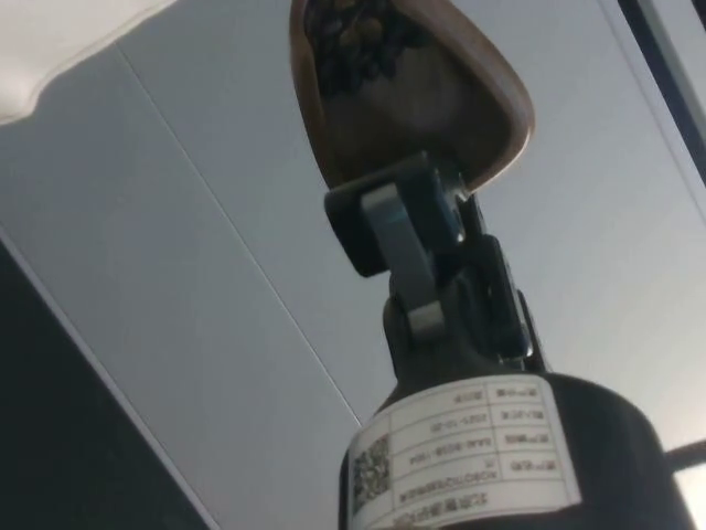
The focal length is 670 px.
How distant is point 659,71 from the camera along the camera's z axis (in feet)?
4.248

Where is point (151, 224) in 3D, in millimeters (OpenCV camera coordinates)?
(-414, -106, 1371)

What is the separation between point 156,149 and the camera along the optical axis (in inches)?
52.18

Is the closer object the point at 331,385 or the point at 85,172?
the point at 85,172

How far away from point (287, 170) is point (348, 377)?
460mm

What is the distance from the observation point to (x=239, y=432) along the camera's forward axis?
150.0 centimetres

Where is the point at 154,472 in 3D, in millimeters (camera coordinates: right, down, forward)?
(-452, 440, 1526)

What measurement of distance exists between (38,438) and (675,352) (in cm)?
131.1

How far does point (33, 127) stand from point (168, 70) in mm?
294

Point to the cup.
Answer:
(409, 93)

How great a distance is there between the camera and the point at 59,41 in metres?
0.581

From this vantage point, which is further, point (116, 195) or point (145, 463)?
point (145, 463)

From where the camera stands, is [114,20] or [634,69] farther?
[634,69]

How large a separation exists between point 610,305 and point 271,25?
873 mm

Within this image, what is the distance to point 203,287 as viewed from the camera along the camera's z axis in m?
1.406

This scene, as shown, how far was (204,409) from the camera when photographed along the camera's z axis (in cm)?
148.6

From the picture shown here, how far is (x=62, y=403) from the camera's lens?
1.395m

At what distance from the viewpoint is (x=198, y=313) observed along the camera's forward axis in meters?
1.423
